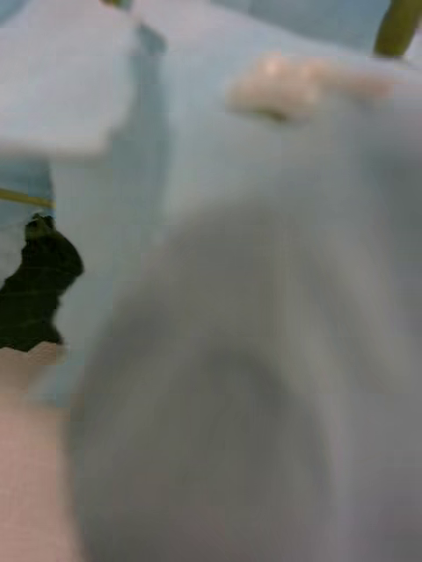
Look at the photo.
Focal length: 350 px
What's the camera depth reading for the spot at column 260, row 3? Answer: The depth is 13.1 centimetres.
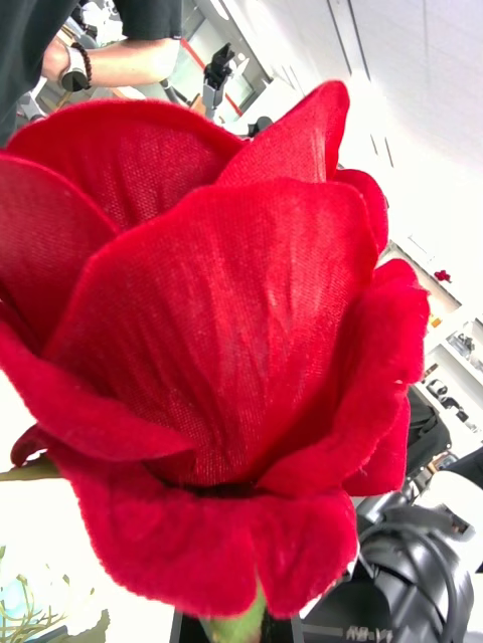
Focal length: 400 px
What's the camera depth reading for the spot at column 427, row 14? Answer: The depth is 242.2 centimetres.
